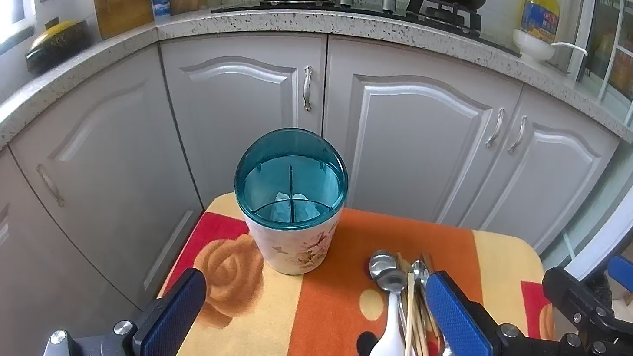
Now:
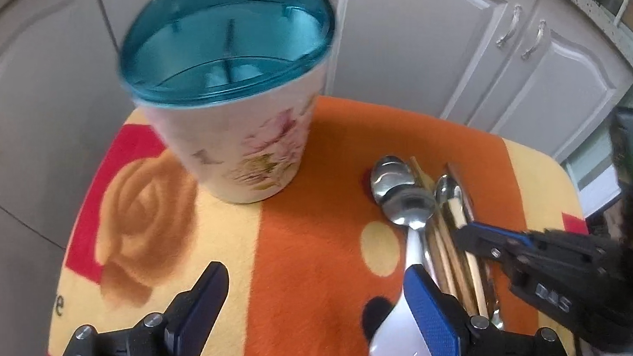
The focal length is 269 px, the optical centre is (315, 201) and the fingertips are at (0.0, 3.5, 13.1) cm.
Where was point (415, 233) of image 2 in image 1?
[395, 296]
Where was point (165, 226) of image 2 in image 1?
[242, 284]
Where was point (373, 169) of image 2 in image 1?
[371, 258]
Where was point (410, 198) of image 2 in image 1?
[393, 277]
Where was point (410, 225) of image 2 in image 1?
[391, 292]
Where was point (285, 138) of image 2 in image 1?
[320, 243]
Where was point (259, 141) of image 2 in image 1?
[308, 245]
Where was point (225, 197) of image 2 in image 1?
[282, 270]
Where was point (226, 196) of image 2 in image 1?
[283, 270]
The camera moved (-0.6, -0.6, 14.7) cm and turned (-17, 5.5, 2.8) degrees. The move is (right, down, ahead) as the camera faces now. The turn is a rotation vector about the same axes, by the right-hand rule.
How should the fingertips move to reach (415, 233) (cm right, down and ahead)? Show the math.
Match in image 1: (395, 296)
Lens distortion: too large to triangulate
Depth by eye ~ 19.2 cm
Right of the camera ~ 7.6 cm
Down from the camera ~ 2.5 cm
From the fingertips = (right, down, depth) - fingertips = (7.6, 2.5, 19.2) - (0.0, 3.5, 13.1) = (7.6, -1.0, 6.1) cm
Would closing now pinch that exact spot? no
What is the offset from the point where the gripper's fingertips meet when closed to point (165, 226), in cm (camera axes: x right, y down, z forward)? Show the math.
Match in image 1: (242, 284)
Lens distortion: too large to triangulate
Depth by eye ~ 18.4 cm
Right of the camera ~ -11.6 cm
Down from the camera ~ 2.0 cm
From the fingertips = (right, down, depth) - fingertips = (-11.6, 2.0, 18.4) - (0.0, 3.5, 13.1) = (-11.6, -1.5, 5.3) cm
Would closing now pinch that exact spot? no
